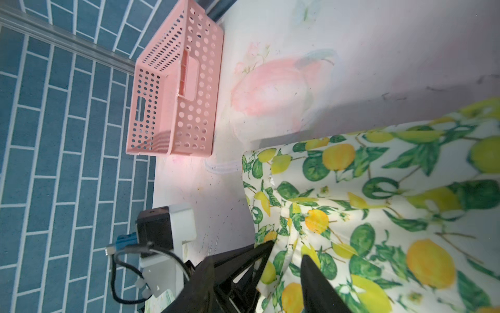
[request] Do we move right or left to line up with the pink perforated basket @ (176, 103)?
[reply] Left.
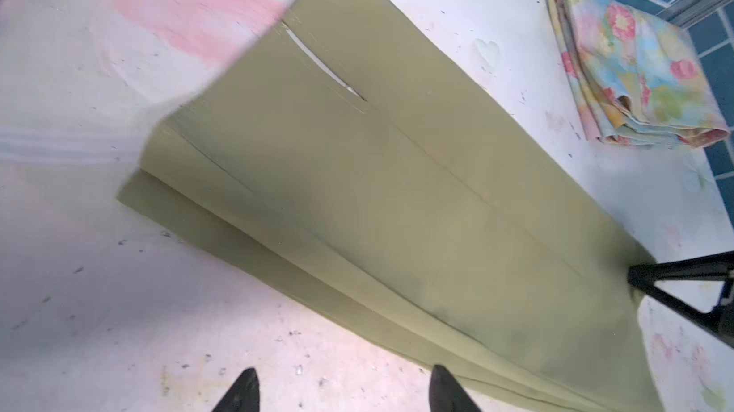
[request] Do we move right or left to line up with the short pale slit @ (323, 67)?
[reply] Left.
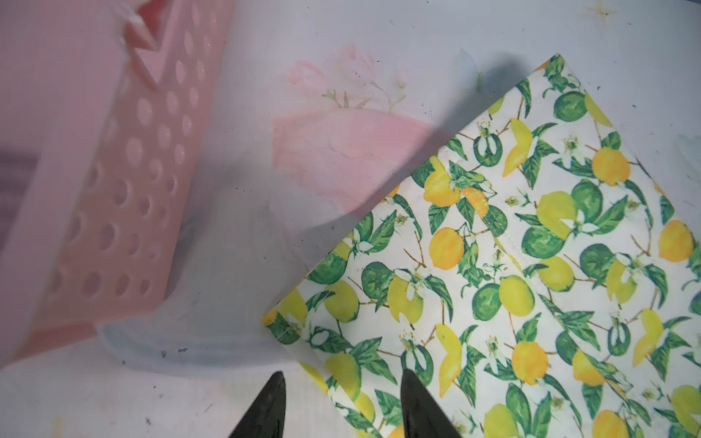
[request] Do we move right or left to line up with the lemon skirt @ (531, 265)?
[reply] Right.
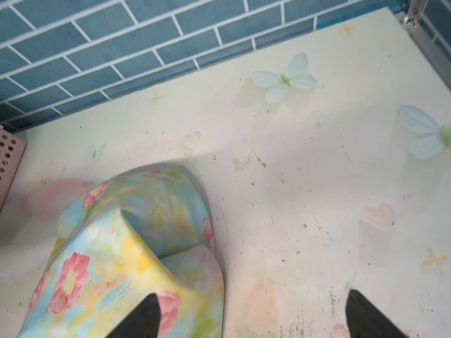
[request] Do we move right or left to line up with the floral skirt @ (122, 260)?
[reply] Left.
